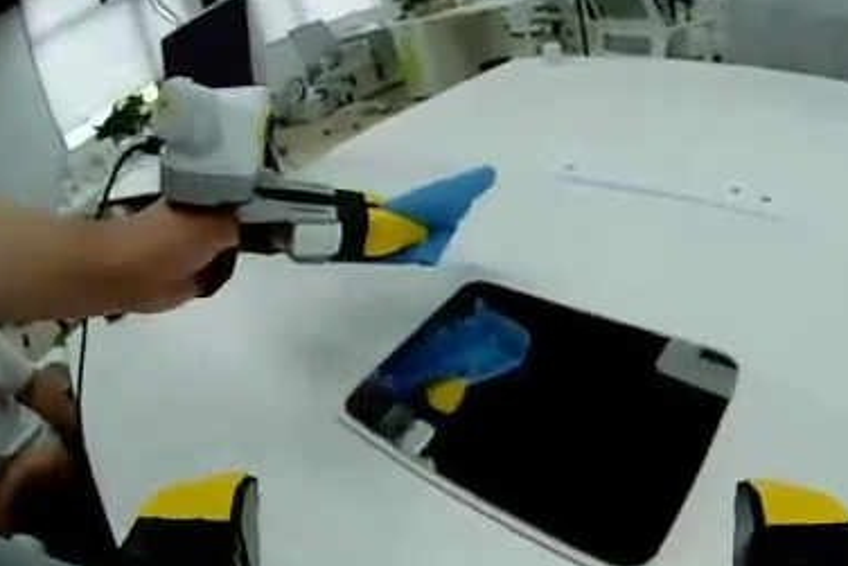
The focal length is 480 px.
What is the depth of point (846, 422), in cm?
20.9
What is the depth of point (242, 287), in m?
0.50
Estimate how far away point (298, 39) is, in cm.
361.3
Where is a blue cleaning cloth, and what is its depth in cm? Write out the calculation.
Position in the image: (438, 204)
Endpoints: (407, 193), (456, 229)
Size in the image = √((456 − 407)² + (229 − 193)²) = 61 px
True size ≈ 4.4 cm
Distance from the camera = focal length × true size ÷ size in the image = 480 × 4.4 ÷ 61 = 34.6 cm
